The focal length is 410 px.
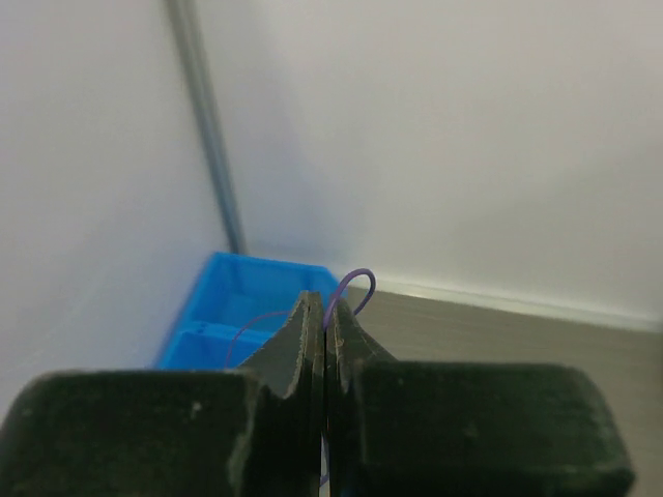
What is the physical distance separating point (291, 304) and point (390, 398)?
2.475ft

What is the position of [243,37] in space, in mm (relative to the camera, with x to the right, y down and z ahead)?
(-116, -279, 528)

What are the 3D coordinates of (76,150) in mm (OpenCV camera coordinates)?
(-249, -97, 391)

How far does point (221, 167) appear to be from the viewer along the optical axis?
0.671 m

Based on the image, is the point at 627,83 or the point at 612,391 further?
the point at 612,391

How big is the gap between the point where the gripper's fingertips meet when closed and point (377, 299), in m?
0.652

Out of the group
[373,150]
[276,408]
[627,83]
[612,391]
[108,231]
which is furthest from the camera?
[612,391]

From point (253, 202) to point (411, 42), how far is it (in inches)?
14.99

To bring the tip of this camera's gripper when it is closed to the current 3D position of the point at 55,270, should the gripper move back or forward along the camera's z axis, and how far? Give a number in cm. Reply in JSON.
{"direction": "forward", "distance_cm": 23.6}

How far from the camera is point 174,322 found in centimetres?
63.4

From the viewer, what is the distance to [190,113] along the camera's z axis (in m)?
0.587

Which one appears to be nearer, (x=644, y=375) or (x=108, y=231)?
(x=108, y=231)

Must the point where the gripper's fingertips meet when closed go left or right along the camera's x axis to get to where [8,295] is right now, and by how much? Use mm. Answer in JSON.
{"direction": "left", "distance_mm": 270}

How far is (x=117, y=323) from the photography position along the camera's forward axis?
0.493 meters

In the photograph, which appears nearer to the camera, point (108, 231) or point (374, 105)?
point (108, 231)

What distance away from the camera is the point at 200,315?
66.9cm

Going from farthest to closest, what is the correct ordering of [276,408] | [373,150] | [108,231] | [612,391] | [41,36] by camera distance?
[612,391]
[373,150]
[108,231]
[41,36]
[276,408]

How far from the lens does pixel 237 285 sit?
0.767 meters

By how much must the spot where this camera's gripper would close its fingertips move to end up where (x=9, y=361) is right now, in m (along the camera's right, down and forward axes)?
(-0.277, 0.078, 0.200)

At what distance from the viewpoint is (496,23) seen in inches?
18.20

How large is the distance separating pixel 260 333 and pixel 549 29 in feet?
1.772

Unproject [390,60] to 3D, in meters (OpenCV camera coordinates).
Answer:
(0.073, -0.242, 0.514)

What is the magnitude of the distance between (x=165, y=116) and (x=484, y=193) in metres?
0.474

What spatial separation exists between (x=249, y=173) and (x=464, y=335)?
48.0 centimetres

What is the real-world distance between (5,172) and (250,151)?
37.2cm

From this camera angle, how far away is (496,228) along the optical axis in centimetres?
67.7

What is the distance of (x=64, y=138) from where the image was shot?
1.230ft
